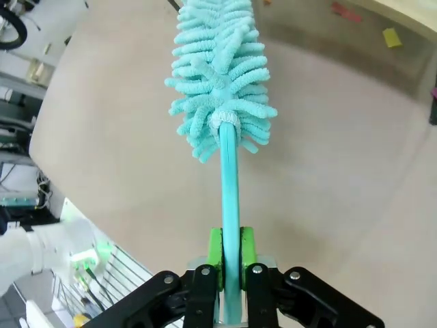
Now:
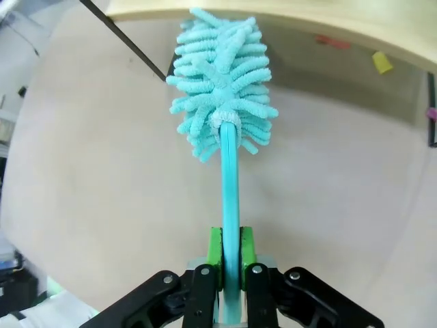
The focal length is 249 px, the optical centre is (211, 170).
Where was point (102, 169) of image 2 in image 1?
[131, 103]
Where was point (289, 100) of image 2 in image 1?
[299, 57]
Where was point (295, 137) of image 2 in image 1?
[300, 89]
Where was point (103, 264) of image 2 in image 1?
[116, 186]
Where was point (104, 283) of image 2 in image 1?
[114, 204]
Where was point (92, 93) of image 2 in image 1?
[132, 39]
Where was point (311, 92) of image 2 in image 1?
[321, 54]
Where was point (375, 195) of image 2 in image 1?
[367, 155]
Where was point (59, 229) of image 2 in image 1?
[84, 155]
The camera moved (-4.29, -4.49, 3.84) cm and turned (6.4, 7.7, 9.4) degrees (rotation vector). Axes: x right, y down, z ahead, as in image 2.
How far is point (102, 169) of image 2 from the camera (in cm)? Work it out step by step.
Match in image 1: (131, 103)
Lens distortion: too large to triangulate
Depth ≈ 39.0 cm
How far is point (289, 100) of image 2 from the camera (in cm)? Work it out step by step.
Match in image 1: (299, 57)
Lens distortion: too large to triangulate
Depth ≈ 29.3 cm
